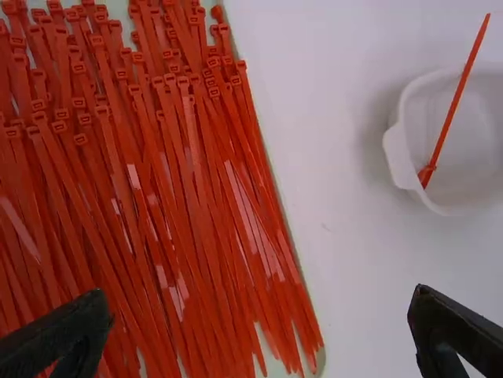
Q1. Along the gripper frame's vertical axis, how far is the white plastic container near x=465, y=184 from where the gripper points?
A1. down: 3.0in

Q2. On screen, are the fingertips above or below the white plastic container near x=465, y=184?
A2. below

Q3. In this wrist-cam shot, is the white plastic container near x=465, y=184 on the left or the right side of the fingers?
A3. right

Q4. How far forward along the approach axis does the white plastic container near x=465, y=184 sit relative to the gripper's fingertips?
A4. 9.9in

